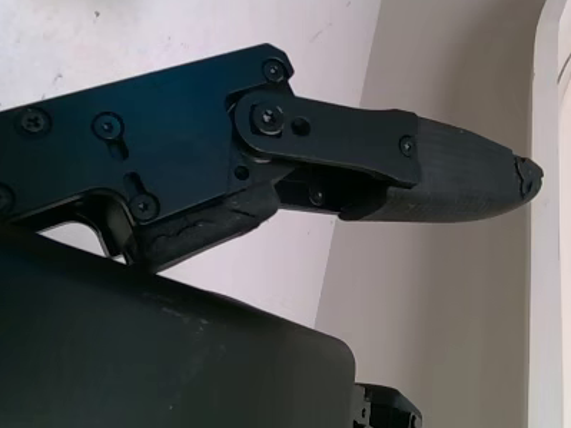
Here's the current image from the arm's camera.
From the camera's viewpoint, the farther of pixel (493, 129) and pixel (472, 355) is pixel (493, 129).
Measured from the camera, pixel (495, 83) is 104.6 cm away.
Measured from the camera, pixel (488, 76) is 105.5 cm away.
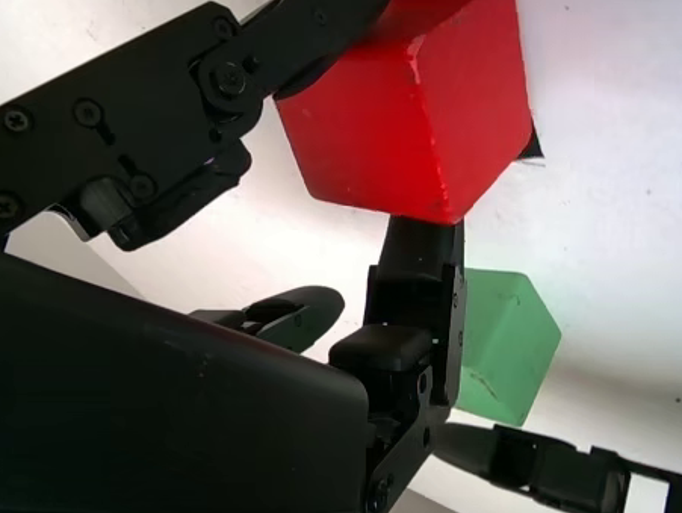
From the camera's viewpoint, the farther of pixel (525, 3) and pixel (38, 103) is pixel (525, 3).
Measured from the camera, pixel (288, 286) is 43.7 cm away.
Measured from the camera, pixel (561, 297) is 25.5 cm away.
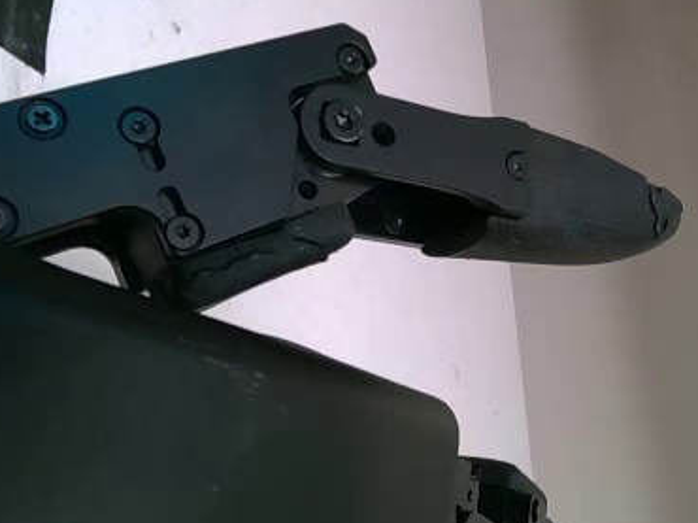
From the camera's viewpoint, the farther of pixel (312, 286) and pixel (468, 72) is pixel (468, 72).
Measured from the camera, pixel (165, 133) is 8.2 cm away.
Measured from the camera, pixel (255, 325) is 31.3 cm away.
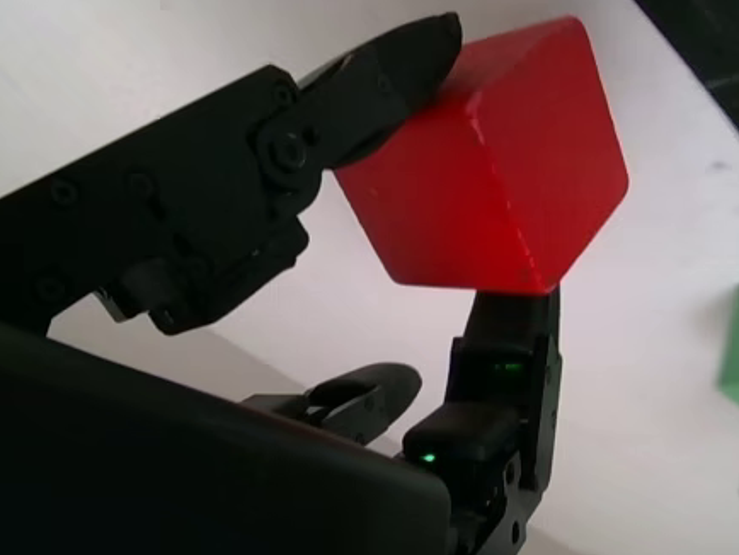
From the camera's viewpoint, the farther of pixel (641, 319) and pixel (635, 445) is pixel (635, 445).
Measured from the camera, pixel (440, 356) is 50.4 cm away.
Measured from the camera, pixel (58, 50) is 34.4 cm away.
